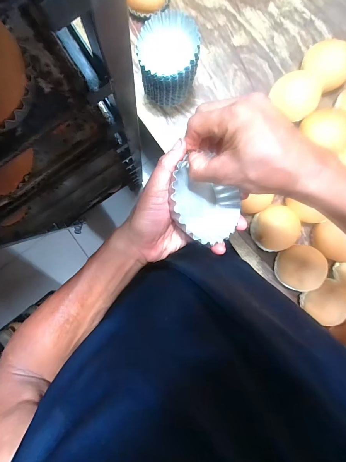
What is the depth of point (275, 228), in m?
0.514
